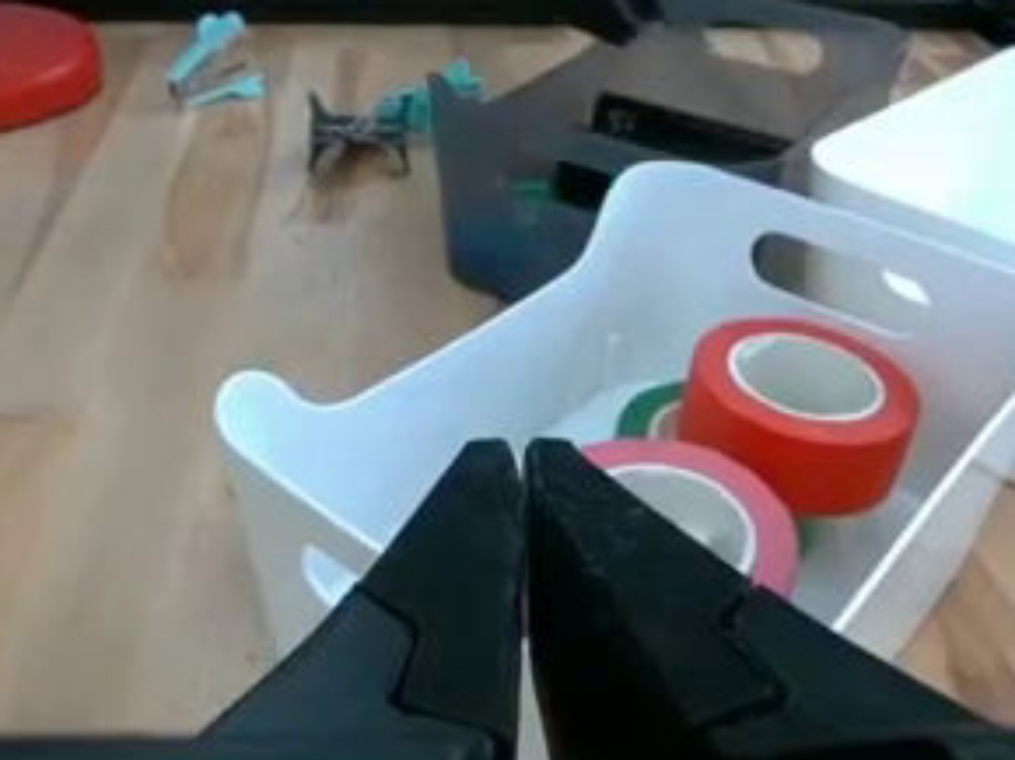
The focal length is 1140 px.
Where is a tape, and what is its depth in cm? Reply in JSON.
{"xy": [803, 404], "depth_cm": 30.9}
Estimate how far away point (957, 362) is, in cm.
33.5
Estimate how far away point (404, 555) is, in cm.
8.1
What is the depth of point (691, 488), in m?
0.259
